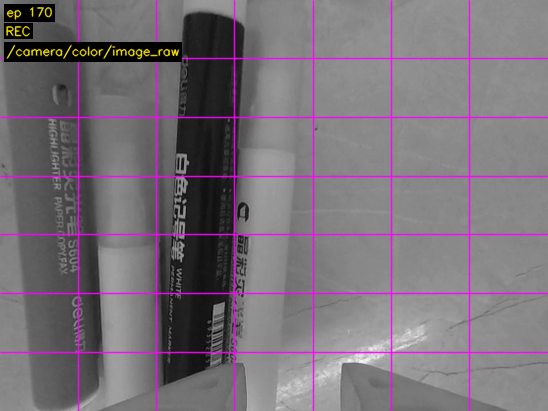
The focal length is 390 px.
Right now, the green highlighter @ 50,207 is 7.1 cm from the gripper tips.
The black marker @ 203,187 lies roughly 5.2 cm from the fingertips.
